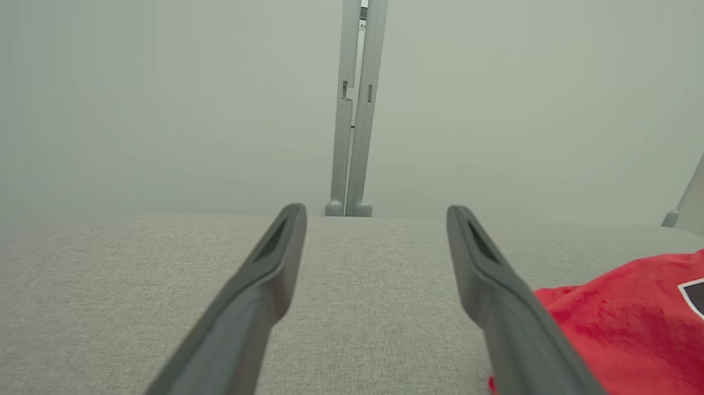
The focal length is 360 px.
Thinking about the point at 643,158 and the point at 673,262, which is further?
the point at 643,158

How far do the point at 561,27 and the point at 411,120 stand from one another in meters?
0.366

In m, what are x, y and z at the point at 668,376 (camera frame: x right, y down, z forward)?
(0.194, 0.110, 0.200)

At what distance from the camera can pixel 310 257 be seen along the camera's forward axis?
0.371 m

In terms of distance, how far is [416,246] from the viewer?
41.5cm

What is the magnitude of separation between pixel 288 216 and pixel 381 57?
66.7cm

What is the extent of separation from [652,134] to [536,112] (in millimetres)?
352

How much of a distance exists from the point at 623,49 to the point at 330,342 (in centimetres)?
90.2

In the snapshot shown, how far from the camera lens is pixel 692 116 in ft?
2.770

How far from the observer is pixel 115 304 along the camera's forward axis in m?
0.290

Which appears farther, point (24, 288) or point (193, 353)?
point (24, 288)

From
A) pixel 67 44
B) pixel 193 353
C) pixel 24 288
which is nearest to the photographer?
pixel 193 353

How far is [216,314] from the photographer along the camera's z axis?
0.071 m

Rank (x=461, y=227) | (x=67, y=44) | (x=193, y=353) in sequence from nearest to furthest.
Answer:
(x=193, y=353) < (x=461, y=227) < (x=67, y=44)

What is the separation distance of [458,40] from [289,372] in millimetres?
683

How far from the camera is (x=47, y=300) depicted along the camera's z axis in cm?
28.9

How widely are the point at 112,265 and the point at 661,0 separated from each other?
109.3cm

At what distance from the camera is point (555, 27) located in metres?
0.710

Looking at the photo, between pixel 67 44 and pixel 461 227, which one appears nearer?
pixel 461 227

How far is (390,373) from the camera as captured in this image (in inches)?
9.85

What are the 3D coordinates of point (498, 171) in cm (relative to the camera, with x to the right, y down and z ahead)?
(35.4, -6.2, 83.7)

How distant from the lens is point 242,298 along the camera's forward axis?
7.4cm

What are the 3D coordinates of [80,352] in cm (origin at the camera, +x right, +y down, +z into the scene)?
(-19.1, 11.0, 24.8)
